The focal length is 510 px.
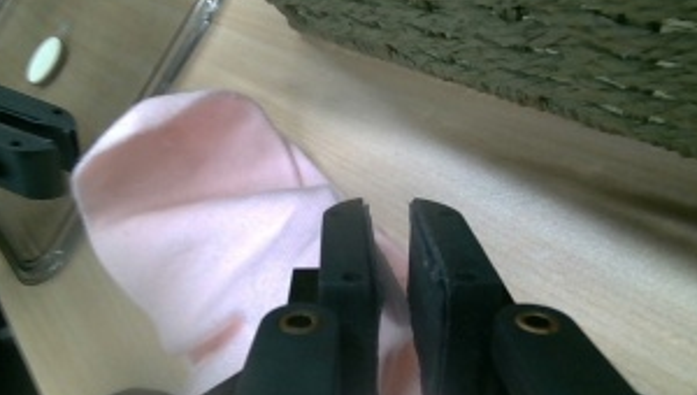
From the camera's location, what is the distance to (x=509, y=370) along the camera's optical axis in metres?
0.064

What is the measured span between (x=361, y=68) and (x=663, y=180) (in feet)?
0.347

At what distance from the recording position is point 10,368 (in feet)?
1.569

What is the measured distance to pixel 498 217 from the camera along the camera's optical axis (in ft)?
0.461

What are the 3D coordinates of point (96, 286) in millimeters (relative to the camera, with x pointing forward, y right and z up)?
(231, -117, -42)

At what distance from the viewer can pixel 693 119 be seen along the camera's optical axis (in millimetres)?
105

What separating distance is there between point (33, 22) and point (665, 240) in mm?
448

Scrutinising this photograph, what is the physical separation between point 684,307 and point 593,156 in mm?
42

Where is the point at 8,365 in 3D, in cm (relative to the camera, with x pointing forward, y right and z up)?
(47.7, -32.9, -16.3)

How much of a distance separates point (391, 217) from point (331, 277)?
85 mm

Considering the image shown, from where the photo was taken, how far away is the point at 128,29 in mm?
298

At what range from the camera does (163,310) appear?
0.155m

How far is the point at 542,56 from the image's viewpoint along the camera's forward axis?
0.118 m

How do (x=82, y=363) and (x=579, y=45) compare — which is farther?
(x=82, y=363)

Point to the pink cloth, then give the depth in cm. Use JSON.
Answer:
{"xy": [200, 221], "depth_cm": 15.4}

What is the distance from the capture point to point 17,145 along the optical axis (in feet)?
0.538

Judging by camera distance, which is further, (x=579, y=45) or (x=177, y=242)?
(x=177, y=242)

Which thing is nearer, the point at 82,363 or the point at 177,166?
the point at 177,166
